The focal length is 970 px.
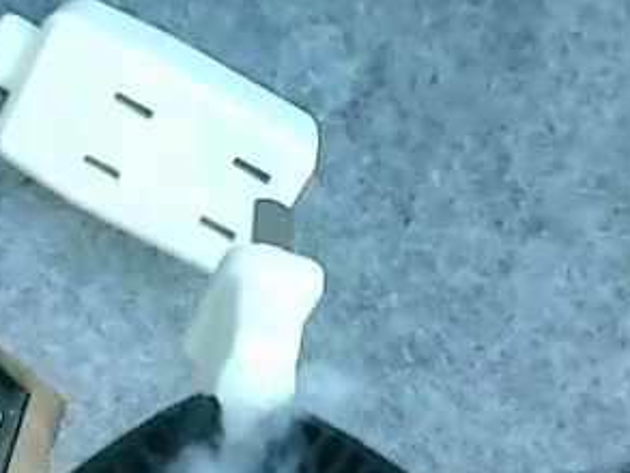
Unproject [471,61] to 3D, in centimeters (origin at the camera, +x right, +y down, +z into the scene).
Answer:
(2.7, -3.0, 16.9)

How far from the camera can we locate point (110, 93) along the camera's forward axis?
15.5 cm

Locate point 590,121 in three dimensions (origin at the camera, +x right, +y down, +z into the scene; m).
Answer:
(0.049, -0.020, 0.173)

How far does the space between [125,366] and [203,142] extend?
0.057 m

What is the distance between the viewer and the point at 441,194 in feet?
0.587

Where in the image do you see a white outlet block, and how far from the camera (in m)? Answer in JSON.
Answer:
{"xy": [153, 140], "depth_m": 0.158}

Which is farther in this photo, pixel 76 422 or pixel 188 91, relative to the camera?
pixel 76 422

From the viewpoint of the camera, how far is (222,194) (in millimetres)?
161

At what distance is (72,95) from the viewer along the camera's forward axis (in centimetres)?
15.6

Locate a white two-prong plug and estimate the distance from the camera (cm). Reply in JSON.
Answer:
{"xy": [254, 317], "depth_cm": 12.5}

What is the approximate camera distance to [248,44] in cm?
16.9

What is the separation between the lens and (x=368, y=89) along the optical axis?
0.563 ft

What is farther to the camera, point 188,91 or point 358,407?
point 358,407

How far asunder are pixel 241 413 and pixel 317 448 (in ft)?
0.035

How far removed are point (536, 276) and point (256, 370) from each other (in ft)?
0.261

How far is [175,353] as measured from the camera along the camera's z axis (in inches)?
7.57

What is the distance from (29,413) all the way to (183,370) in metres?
0.033

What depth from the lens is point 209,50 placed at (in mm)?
170
